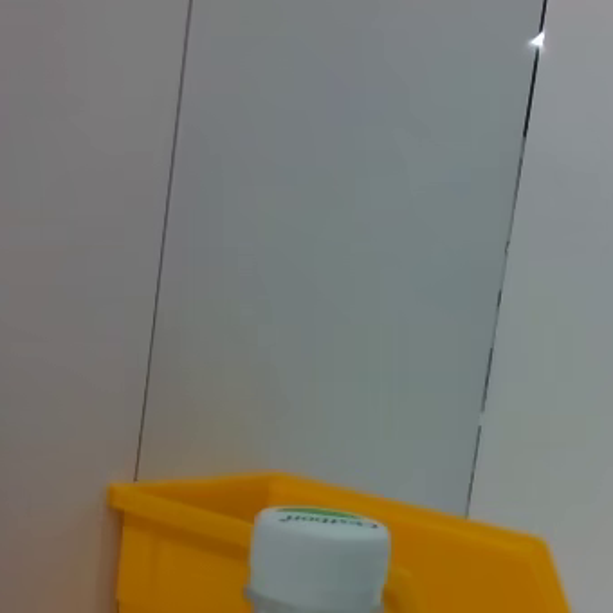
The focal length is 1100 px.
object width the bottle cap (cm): 3.0
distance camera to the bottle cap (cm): 23.4
